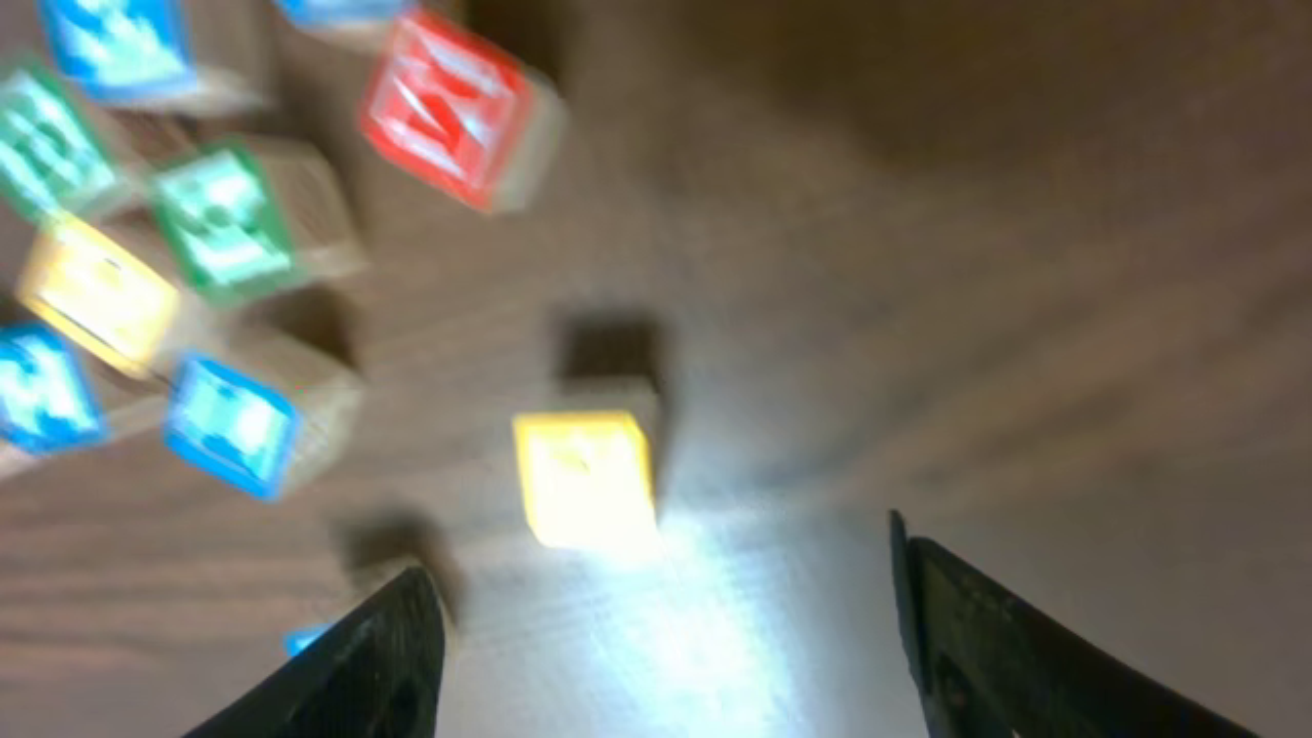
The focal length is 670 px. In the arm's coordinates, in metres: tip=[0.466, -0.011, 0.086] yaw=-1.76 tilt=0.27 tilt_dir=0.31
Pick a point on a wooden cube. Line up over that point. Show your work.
Wooden cube: at (462, 119)
Going straight down, the gripper lands at: (694, 428)
Error right in the picture ≈ -0.049 m
Error up in the picture ≈ 0.076 m
Picture right, in the arm's axes = (cos(yaw), sin(yaw)) = (cos(-1.76), sin(-1.76)) = (-0.188, -0.982)
Picture up, in the arm's axes = (-sin(yaw), cos(yaw)) = (0.982, -0.188)
Move = error right · picture right + error up · picture up = -0.049 · (-0.188, -0.982) + 0.076 · (0.982, -0.188) = (0.084, 0.034) m
Goal = tip + move = (0.466, -0.011) + (0.084, 0.034) = (0.550, 0.023) m
Length of the move = √(0.084² + 0.034²) = 0.091 m
Lined up before the move (within 0.02 m)? 0.091 ≥ 0.02, so no
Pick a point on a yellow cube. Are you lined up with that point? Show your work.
Yellow cube: at (581, 449)
Going straight down, the gripper lands at: (694, 428)
Error right in the picture ≈ -0.025 m
Error up in the picture ≈ 0.001 m
Picture right, in the arm's axes = (cos(yaw), sin(yaw)) = (cos(-1.76), sin(-1.76)) = (-0.188, -0.982)
Picture up, in the arm's axes = (-sin(yaw), cos(yaw)) = (0.982, -0.188)
Move = error right · picture right + error up · picture up = -0.025 · (-0.188, -0.982) + 0.001 · (0.982, -0.188) = (0.006, 0.024) m
Goal = tip + move = (0.466, -0.011) + (0.006, 0.024) = (0.472, 0.013) m
Length of the move = √(0.006² + 0.024²) = 0.025 m
Lined up (within 0.02 m)? 0.025 ≥ 0.02, so no
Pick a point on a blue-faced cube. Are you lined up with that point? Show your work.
Blue-faced cube: at (52, 417)
Going straight down, the gripper lands at: (694, 428)
Error right in the picture ≈ -0.171 m
Error up in the picture ≈ 0.003 m
Picture right, in the arm's axes = (cos(yaw), sin(yaw)) = (cos(-1.76), sin(-1.76)) = (-0.188, -0.982)
Picture up, in the arm's axes = (-sin(yaw), cos(yaw)) = (0.982, -0.188)
Move = error right · picture right + error up · picture up = -0.171 · (-0.188, -0.982) + 0.003 · (0.982, -0.188) = (0.035, 0.167) m
Goal = tip + move = (0.466, -0.011) + (0.035, 0.167) = (0.501, 0.156) m
Length of the move = √(0.035² + 0.167²) = 0.171 m
Lined up (within 0.02 m)? 0.171 ≥ 0.02, so no
